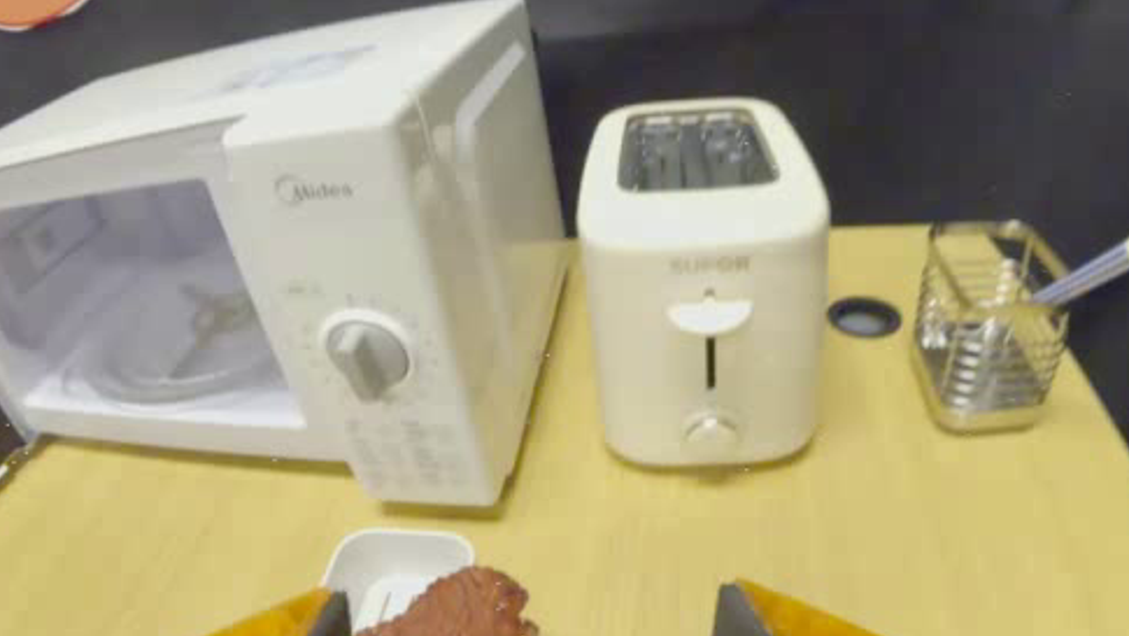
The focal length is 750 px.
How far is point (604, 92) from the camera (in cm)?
69.6
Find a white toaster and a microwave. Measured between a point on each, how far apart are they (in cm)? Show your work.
White toaster: at (706, 192), depth ≈ 36.8 cm
Microwave: at (280, 266), depth ≈ 31.8 cm
Difference in the image plane ≈ 20.7 cm
Depth difference = 36.8 − 31.8 = 5.0 cm
Distance = √(difference in the image plane² + depth difference²) = √(20.7² + 5.0²) = 21.3 cm
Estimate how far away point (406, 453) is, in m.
0.37
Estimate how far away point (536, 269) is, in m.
0.50
